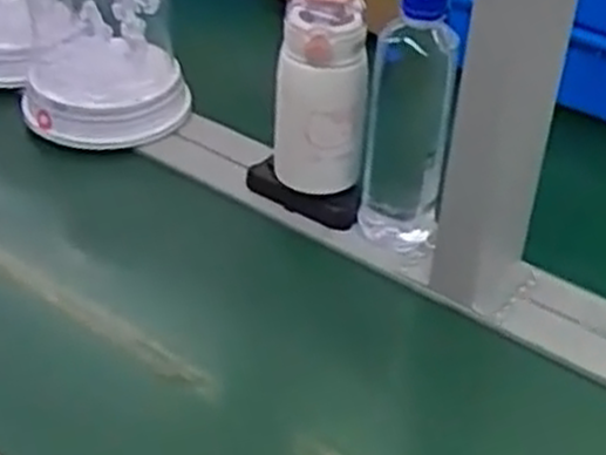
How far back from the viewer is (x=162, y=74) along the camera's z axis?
2.942ft

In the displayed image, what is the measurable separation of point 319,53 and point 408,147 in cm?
10.4

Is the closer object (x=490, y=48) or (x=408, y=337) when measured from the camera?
(x=490, y=48)

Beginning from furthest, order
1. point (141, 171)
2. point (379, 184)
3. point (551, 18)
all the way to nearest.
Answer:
point (141, 171) → point (379, 184) → point (551, 18)

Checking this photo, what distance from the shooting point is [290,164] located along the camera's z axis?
31.26 inches

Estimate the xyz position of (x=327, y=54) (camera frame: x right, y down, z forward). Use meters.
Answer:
(0.019, -0.127, 0.681)

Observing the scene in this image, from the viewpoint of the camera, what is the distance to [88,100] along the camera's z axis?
0.86 m

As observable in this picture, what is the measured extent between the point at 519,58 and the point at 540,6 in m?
0.05

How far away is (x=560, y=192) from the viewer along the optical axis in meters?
0.96

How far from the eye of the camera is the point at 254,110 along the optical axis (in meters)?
1.30

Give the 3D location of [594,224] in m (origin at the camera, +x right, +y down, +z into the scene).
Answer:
(0.306, -0.003, 0.963)

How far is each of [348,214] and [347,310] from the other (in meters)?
0.15

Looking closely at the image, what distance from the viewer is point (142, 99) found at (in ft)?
2.83

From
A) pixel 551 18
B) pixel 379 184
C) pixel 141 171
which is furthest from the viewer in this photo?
pixel 141 171

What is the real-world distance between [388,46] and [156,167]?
10.14 inches

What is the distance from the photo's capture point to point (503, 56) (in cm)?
69.1

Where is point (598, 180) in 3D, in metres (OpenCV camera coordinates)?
(0.304, -0.049, 0.942)

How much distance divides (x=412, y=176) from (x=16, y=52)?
42.2 centimetres

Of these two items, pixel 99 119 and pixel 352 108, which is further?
pixel 99 119

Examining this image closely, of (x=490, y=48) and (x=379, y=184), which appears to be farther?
(x=379, y=184)

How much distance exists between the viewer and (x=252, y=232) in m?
0.85

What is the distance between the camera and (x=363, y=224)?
0.79 meters

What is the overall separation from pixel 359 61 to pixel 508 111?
0.420 feet
